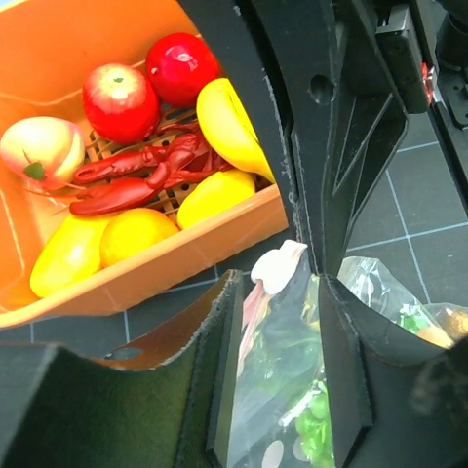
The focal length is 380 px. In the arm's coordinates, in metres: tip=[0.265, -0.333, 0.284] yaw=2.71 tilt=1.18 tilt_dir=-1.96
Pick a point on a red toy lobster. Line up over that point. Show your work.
Red toy lobster: at (188, 160)
Where the gripper would land: (279, 283)
Error right in the image ≈ -0.116 m
Error up in the image ≈ 0.163 m
Image right, in the arm's axes = (cos(yaw), sin(yaw)) = (cos(2.71), sin(2.71)) = (-0.908, 0.418)
Image up, in the arm's axes = (-sin(yaw), cos(yaw)) = (-0.418, -0.908)
Move = error right × image right + error up × image up = -0.116 × (-0.908, 0.418) + 0.163 × (-0.418, -0.908) = (0.037, -0.196) m
Target = tip + move = (0.265, -0.333) + (0.037, -0.196) = (0.302, -0.529) m
Length of the move = √(0.037² + (-0.196)²) = 0.199 m
Lined up before moving (within 0.02 m)? 0.199 ≥ 0.02, so no
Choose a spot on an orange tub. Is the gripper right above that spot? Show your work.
Orange tub: at (39, 49)
Where the gripper would land: (279, 283)
Error right in the image ≈ -0.253 m
Error up in the image ≈ 0.260 m
Image right, in the arm's axes = (cos(yaw), sin(yaw)) = (cos(2.71), sin(2.71)) = (-0.908, 0.418)
Image up, in the arm's axes = (-sin(yaw), cos(yaw)) = (-0.418, -0.908)
Move = error right × image right + error up × image up = -0.253 × (-0.908, 0.418) + 0.260 × (-0.418, -0.908) = (0.121, -0.342) m
Target = tip + move = (0.265, -0.333) + (0.121, -0.342) = (0.386, -0.675) m
Length of the move = √(0.121² + (-0.342)²) = 0.363 m
Lined up (within 0.02 m)? 0.363 ≥ 0.02, so no
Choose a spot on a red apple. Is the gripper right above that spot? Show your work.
Red apple: at (122, 104)
Where the gripper would land: (279, 283)
Error right in the image ≈ -0.182 m
Error up in the image ≈ 0.218 m
Image right, in the arm's axes = (cos(yaw), sin(yaw)) = (cos(2.71), sin(2.71)) = (-0.908, 0.418)
Image up, in the arm's axes = (-sin(yaw), cos(yaw)) = (-0.418, -0.908)
Move = error right × image right + error up × image up = -0.182 × (-0.908, 0.418) + 0.218 × (-0.418, -0.908) = (0.074, -0.274) m
Target = tip + move = (0.265, -0.333) + (0.074, -0.274) = (0.339, -0.607) m
Length of the move = √(0.074² + (-0.274)²) = 0.284 m
Lined up (within 0.02 m)? 0.284 ≥ 0.02, so no
